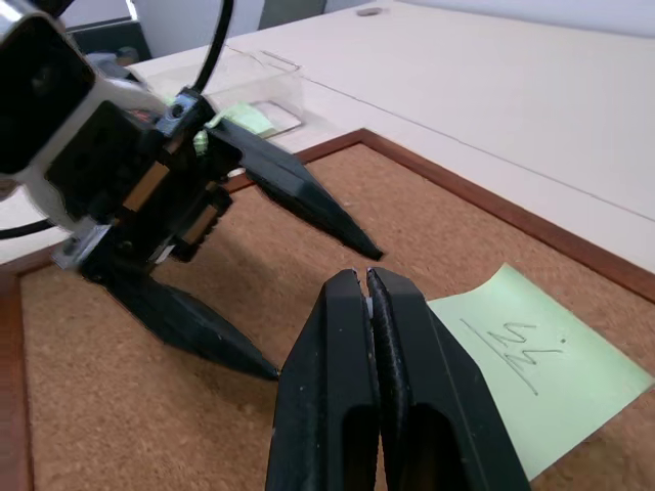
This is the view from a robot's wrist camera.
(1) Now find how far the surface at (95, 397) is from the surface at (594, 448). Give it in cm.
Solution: 19.2 cm
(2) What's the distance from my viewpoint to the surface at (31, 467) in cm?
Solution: 14.7 cm
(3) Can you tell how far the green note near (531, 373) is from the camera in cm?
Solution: 14.1 cm
